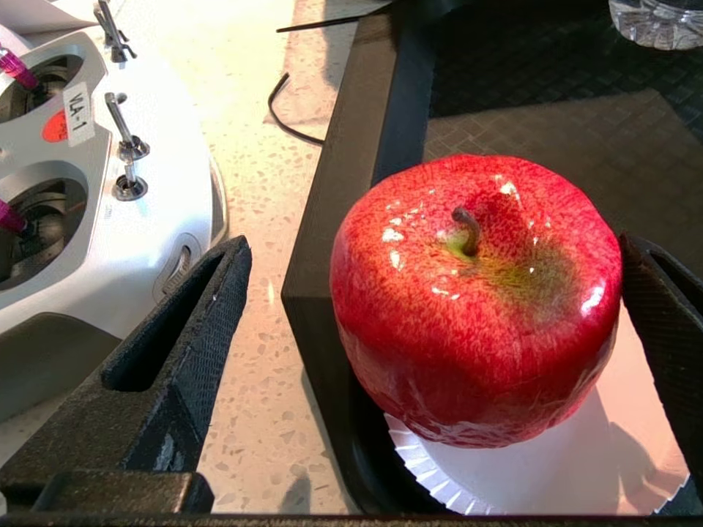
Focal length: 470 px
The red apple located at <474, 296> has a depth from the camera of 10.2 centimeters.
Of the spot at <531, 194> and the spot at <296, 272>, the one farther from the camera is the spot at <296, 272>.
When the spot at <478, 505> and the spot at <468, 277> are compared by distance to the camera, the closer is the spot at <468, 277>.
